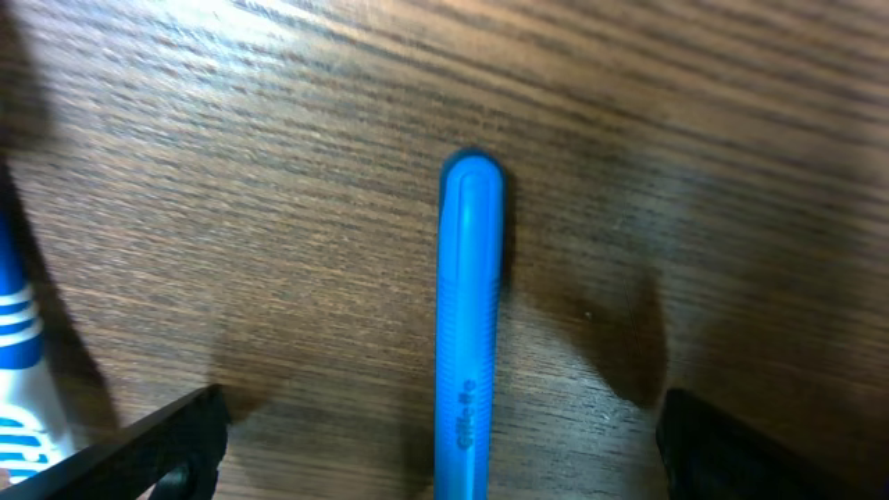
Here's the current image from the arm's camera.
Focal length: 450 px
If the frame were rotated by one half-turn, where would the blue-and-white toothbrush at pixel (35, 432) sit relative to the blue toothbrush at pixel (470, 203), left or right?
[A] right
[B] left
[A]
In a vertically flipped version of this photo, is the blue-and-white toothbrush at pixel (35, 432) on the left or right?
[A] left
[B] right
[A]
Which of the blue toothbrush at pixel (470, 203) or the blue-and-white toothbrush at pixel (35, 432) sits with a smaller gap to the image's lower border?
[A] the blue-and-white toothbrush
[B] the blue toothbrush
[A]
